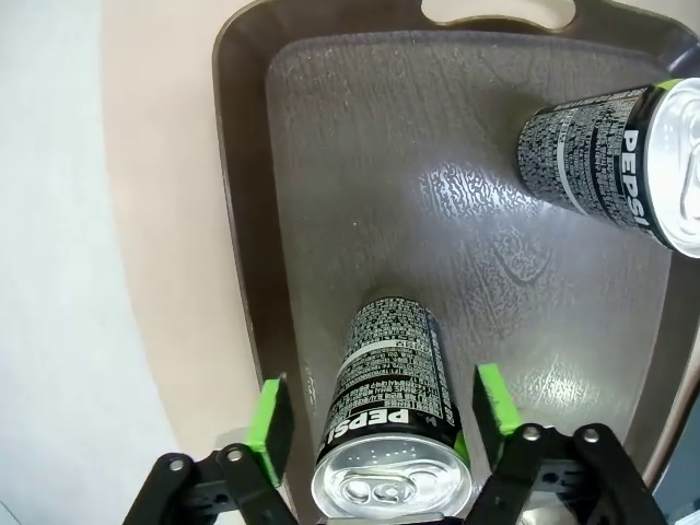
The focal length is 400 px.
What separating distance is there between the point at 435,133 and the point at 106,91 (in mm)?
193

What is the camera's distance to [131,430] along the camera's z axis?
0.886ft

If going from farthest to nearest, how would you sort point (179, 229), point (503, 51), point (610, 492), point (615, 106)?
point (179, 229) > point (503, 51) > point (615, 106) > point (610, 492)

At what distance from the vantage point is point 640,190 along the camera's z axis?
3.28 inches

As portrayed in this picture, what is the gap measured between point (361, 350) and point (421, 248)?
72 mm

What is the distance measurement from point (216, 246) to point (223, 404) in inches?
4.34

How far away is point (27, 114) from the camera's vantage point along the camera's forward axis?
196 mm

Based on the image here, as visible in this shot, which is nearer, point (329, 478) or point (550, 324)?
point (329, 478)

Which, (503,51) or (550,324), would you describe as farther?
(550,324)

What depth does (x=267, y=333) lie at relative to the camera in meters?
0.209

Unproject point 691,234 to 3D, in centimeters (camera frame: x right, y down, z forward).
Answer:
(9.6, -0.9, 8.1)

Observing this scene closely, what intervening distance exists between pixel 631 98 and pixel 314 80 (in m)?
0.146

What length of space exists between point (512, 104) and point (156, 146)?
19.4cm

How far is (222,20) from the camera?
176 mm

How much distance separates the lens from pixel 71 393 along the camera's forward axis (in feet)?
0.874

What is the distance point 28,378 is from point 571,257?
0.441m

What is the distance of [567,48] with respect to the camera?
16.7cm

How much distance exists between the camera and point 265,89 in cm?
18.5

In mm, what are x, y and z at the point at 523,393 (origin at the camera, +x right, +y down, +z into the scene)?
(112, 81, 231)

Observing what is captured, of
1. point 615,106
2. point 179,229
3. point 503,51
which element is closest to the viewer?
point 615,106

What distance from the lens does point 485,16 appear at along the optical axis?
166 mm

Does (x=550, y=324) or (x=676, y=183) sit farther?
(x=550, y=324)

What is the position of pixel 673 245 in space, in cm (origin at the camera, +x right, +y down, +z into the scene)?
(8.9, -0.6, 8.3)
